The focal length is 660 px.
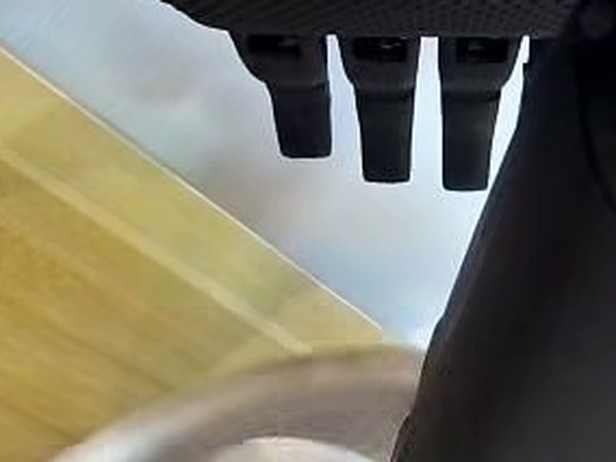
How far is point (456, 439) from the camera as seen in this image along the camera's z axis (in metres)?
0.081

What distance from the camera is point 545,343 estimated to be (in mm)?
65

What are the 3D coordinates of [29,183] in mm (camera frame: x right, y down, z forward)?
(-80, -15, 217)

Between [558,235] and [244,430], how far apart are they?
137 mm

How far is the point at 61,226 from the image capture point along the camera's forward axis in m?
0.222

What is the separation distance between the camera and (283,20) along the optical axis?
0.078m

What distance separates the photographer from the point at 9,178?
0.707 ft

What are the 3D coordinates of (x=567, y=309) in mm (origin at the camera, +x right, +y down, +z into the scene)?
(25, 8, 62)

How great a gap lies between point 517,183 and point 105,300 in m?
0.184

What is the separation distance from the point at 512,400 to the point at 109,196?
175 millimetres

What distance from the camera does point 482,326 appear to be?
0.073m

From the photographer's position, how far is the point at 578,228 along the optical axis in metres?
0.059

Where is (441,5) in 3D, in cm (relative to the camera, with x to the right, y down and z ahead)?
(1.4, -2.5, 6.9)

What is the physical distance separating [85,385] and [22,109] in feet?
0.284

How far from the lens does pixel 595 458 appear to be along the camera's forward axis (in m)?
0.068

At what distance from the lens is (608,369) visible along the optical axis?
6.2 cm
